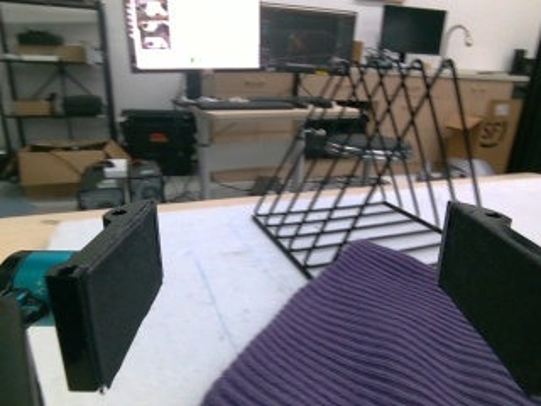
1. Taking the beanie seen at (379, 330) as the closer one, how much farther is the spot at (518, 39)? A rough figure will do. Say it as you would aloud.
three hundred twenty-one centimetres
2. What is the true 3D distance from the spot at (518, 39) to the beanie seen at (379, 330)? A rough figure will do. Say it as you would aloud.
four hundred twenty-three centimetres
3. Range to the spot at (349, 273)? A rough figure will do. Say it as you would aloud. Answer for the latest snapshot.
twenty-eight centimetres
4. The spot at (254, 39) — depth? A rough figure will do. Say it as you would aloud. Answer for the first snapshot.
one hundred seventy-six centimetres
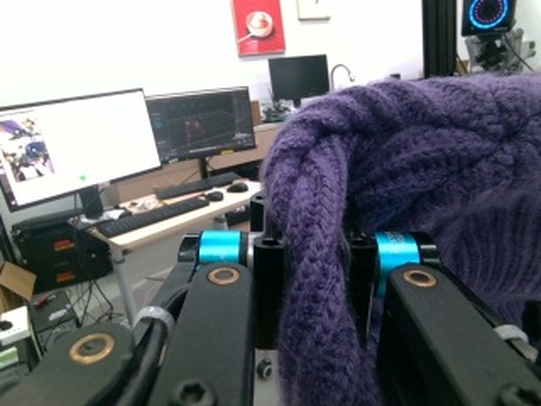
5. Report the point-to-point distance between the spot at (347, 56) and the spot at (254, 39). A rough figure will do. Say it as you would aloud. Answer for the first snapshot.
fifty-four centimetres
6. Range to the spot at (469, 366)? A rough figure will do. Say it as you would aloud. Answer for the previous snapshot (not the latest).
twenty centimetres
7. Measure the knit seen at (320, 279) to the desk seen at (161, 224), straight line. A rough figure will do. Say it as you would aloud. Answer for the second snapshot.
one hundred thirty-eight centimetres
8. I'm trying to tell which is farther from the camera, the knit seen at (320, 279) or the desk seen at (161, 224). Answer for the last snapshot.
the desk
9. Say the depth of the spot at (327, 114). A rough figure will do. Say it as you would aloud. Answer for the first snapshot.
one hundred seventy-one centimetres
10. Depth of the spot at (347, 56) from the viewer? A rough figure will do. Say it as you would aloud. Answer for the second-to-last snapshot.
one hundred ninety-eight centimetres
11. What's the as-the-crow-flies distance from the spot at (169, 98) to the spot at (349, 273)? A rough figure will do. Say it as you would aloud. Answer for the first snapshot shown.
two hundred ninety-nine centimetres
